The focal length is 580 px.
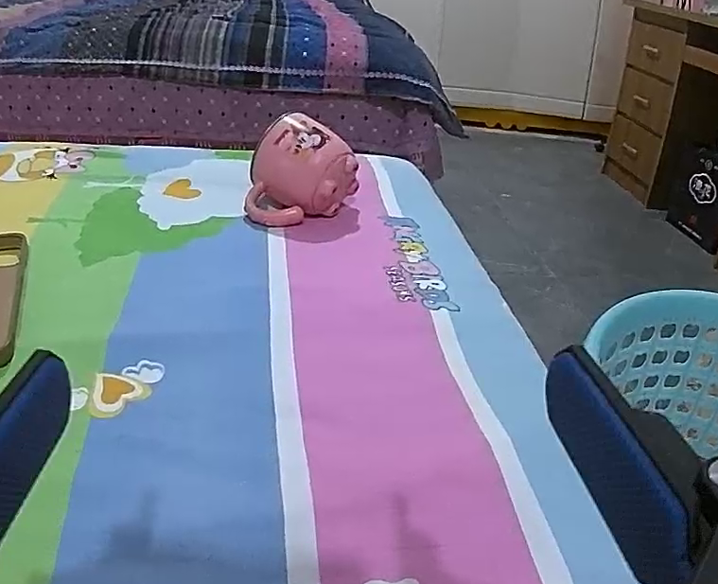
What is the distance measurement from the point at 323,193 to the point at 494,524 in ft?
1.003

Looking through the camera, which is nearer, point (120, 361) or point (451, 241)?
point (120, 361)

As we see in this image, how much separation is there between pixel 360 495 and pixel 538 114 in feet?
9.007

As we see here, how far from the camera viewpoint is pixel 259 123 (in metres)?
1.188

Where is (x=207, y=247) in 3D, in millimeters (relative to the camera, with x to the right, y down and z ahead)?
(-115, -32, 434)

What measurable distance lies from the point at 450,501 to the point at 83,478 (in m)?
0.170

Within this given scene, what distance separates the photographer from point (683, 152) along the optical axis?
187.9 centimetres

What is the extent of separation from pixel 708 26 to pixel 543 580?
2036 millimetres

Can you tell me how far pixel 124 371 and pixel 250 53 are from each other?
0.999 m

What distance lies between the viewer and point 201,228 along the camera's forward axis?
1.505 feet

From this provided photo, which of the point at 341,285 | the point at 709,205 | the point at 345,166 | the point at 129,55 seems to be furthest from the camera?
the point at 709,205

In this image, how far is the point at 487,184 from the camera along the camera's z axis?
2025 mm

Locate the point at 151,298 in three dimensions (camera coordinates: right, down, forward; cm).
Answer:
(-13.6, 0.7, 36.9)

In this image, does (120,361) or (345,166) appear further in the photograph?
(345,166)

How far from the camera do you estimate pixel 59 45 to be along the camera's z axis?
1.088 m

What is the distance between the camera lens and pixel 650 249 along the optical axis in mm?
1707

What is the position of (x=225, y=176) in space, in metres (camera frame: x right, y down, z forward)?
(-0.128, -0.110, 0.543)

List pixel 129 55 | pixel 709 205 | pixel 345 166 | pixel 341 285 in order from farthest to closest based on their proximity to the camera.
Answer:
1. pixel 709 205
2. pixel 129 55
3. pixel 345 166
4. pixel 341 285

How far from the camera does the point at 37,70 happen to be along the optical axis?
42.08 inches

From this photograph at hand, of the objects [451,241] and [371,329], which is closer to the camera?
[371,329]

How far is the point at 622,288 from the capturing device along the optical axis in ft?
4.844

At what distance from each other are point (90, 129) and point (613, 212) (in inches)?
66.52

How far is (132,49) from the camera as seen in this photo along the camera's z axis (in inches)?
43.70
